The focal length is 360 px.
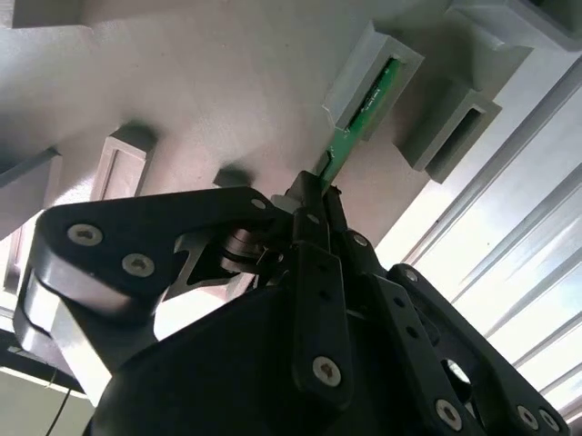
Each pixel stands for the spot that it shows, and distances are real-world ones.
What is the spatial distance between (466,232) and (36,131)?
21.5cm

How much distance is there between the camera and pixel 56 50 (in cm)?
14.2

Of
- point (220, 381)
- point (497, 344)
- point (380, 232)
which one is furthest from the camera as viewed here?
point (497, 344)

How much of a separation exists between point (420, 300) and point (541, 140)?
108 mm

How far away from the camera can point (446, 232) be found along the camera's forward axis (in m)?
0.19

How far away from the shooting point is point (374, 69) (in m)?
0.12

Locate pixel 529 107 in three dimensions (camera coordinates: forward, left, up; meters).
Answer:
(0.157, -0.106, 0.047)

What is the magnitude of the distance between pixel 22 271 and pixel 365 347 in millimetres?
221

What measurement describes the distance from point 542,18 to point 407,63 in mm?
38

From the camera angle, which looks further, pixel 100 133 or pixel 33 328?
pixel 100 133

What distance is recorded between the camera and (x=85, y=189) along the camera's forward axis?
0.17 meters

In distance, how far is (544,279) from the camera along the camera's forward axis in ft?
0.67

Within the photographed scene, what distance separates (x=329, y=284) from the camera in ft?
0.30

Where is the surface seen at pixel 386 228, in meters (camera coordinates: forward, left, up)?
(0.183, -0.049, -0.007)

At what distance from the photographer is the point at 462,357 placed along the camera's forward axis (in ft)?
0.33

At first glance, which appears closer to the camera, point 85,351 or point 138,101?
point 85,351

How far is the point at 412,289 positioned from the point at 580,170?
123mm

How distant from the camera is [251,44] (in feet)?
0.46

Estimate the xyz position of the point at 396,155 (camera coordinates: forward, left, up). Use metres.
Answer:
(0.162, -0.048, 0.027)

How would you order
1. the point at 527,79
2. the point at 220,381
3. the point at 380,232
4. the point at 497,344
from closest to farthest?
the point at 220,381, the point at 527,79, the point at 380,232, the point at 497,344

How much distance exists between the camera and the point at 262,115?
0.15 metres

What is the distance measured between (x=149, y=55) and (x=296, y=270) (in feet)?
0.36

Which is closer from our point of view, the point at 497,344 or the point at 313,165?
the point at 313,165
